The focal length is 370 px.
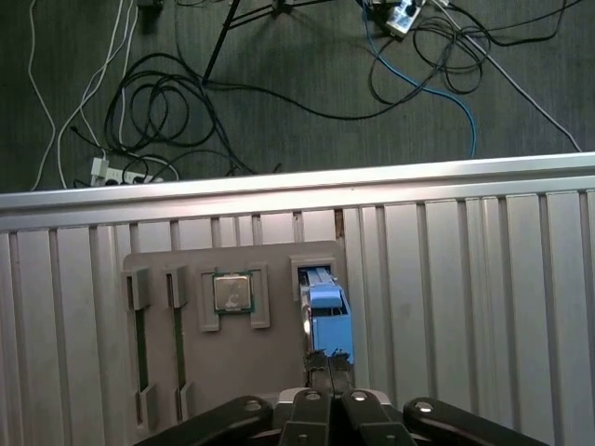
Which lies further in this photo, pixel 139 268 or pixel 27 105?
pixel 27 105

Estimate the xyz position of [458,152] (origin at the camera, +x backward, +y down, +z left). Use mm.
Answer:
(-1180, -241, -521)

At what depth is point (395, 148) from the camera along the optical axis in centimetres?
117.8

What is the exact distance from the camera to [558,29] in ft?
3.86

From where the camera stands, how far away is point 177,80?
1182 mm

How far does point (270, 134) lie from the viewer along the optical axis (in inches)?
46.34

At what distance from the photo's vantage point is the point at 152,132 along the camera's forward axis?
46.58 inches

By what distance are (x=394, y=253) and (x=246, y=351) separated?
0.17 metres

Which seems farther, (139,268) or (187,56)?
(187,56)

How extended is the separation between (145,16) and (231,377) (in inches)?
49.41

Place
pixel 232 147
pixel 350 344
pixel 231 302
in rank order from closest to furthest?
pixel 350 344
pixel 231 302
pixel 232 147

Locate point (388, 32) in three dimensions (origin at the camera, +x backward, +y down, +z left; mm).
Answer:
(-1176, -631, -293)

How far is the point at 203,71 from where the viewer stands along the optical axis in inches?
46.43

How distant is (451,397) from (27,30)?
5.122 feet

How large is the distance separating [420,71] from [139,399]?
120.4 centimetres

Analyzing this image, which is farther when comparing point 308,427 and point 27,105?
point 27,105

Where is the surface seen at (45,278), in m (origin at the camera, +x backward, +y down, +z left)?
(-0.352, 0.049, 0.244)

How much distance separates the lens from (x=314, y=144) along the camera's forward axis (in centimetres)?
117.6

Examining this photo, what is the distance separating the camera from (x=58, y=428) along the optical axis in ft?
1.16

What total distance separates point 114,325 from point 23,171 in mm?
1143

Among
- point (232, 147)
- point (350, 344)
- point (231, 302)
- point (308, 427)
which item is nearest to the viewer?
point (308, 427)

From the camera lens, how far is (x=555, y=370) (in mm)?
351

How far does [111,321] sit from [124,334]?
0.67 inches
